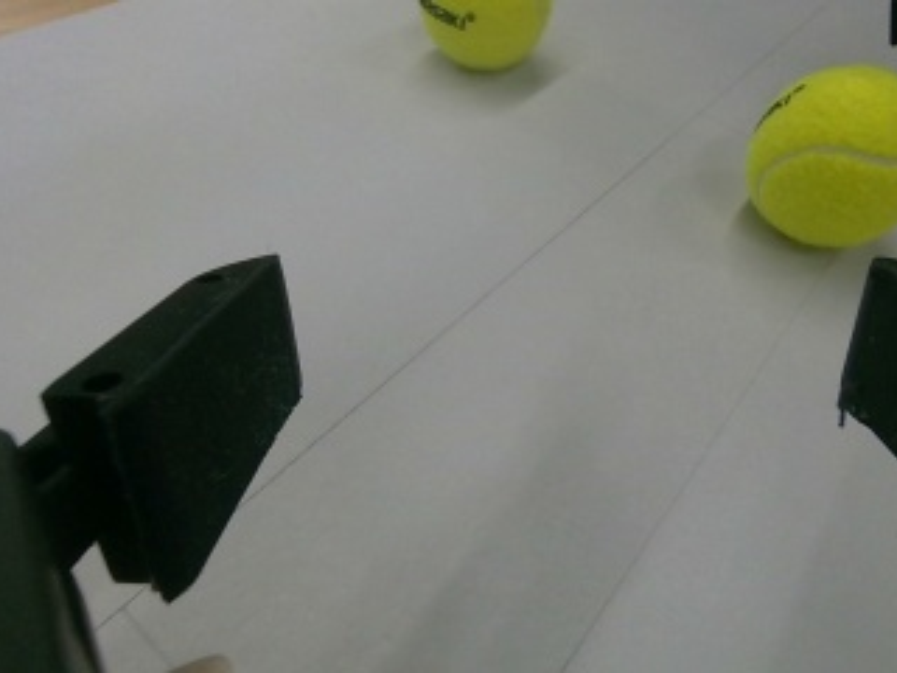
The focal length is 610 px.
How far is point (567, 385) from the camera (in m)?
0.196
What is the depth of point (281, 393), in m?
0.090
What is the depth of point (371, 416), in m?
0.181
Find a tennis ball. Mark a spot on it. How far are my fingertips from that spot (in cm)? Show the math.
Where the fingertips would meet: pixel (558, 309), depth ≈ 10.8 cm
Tennis ball: pixel (845, 150), depth ≈ 20.5 cm
Forward = object depth − fingertip depth = 20.5 − 10.8 = 9.7 cm
Right of the fingertips ≈ 10.2 cm
Down from the fingertips ≈ -5.9 cm
Distance = √(forward² + right² + down²) = √(9.7² + 10.2² + (-5.9)²) = 15.3 cm
